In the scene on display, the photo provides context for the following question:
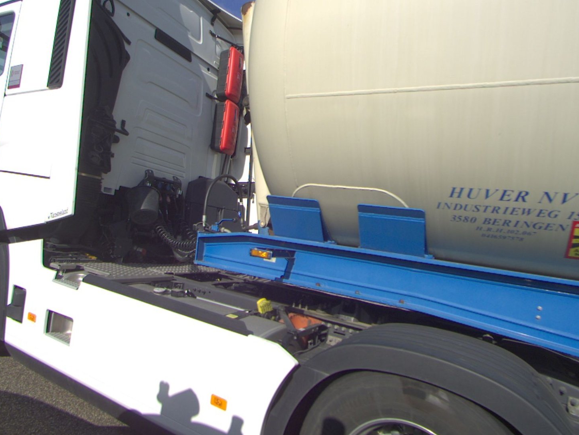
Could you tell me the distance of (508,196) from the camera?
1.78 meters

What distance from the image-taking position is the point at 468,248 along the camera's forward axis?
6.84ft

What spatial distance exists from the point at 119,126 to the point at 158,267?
128 cm

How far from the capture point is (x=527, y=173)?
1.70m

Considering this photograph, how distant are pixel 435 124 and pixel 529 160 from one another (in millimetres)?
392

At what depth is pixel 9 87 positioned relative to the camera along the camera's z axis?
3.32 m

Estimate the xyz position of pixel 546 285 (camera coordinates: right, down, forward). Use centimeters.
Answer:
(120, 31, 192)

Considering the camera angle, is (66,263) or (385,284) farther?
(66,263)

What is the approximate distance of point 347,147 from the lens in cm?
201

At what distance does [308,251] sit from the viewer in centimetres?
251

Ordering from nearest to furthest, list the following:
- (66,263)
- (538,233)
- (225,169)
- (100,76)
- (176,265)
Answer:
(538,233) < (66,263) < (100,76) < (176,265) < (225,169)

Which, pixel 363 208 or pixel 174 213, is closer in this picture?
pixel 363 208

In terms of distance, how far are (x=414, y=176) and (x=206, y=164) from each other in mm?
3159

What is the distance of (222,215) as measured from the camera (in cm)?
468

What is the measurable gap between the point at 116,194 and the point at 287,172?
207cm

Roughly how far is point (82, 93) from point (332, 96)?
1.90m

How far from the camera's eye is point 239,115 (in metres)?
4.70

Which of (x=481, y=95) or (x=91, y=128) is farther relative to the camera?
(x=91, y=128)

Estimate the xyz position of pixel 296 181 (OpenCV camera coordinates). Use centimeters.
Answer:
(4, -19, 225)

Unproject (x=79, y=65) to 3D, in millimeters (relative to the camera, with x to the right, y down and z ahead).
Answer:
(-1547, -1072, 2834)

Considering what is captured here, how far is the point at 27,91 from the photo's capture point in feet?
10.6

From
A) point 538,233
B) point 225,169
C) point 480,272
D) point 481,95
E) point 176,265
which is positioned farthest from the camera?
point 225,169

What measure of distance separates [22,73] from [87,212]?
135cm
